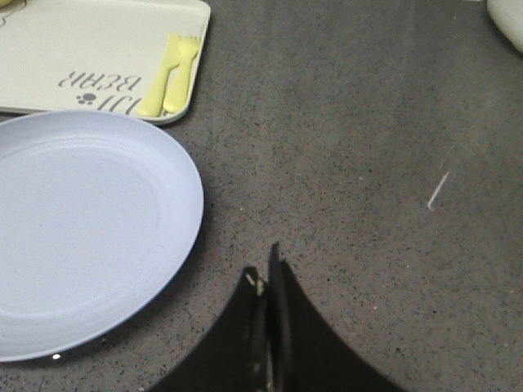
Along the tool axis, the plate seen at (102, 192) sits beyond the tool tip by 0.23 m.
With respect to the fingers, the plate seen at (102, 192) is located on the left.
